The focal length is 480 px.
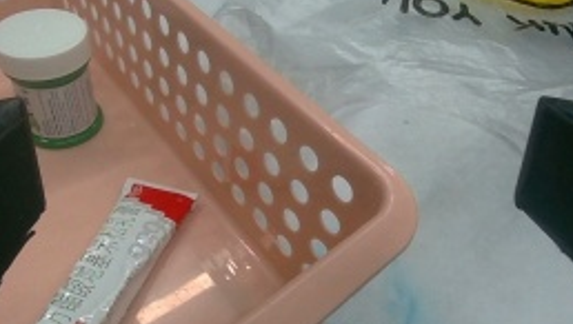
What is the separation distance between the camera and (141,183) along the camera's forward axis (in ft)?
0.698

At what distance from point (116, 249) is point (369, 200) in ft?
0.332

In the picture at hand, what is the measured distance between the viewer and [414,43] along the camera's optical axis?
0.330 m

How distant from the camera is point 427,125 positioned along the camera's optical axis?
0.277m

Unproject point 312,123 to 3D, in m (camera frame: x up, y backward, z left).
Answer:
(0.012, -0.146, -0.007)

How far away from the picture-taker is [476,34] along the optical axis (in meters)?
0.345

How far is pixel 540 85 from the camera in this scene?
1.037ft

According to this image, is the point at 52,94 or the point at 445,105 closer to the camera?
the point at 52,94

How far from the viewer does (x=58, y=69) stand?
20.0 cm

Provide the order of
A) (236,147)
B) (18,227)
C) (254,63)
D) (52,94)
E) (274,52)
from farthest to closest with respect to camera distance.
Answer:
1. (274,52)
2. (52,94)
3. (236,147)
4. (254,63)
5. (18,227)

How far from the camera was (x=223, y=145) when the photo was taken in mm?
194

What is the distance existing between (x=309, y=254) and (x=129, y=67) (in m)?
0.136

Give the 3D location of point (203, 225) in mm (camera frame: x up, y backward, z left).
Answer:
(-28, -210, 37)

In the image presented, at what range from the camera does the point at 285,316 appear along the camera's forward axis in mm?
101

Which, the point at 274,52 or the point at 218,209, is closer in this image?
the point at 218,209

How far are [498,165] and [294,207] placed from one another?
14.4 centimetres

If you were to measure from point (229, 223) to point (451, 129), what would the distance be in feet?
0.468

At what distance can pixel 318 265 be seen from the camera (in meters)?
0.110

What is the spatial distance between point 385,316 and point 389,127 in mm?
112

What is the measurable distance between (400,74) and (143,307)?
20.7 cm

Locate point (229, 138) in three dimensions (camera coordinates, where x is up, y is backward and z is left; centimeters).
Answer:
(0.9, -18.6, 2.2)

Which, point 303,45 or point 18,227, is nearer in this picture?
point 18,227

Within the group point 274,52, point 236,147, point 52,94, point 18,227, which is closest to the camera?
point 18,227
